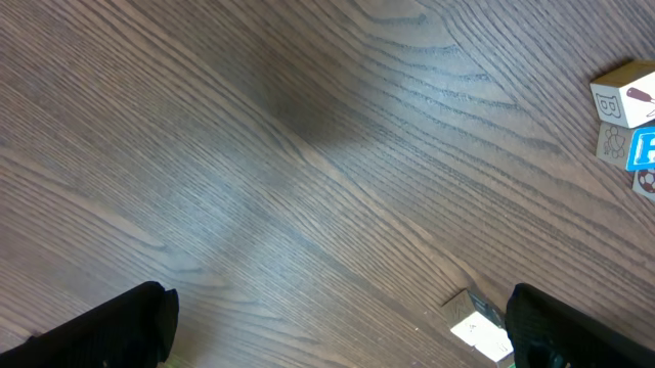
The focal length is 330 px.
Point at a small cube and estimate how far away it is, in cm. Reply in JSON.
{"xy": [624, 88], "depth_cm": 20.6}
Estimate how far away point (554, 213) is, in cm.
27.4
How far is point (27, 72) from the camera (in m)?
0.250
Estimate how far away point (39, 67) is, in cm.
24.8
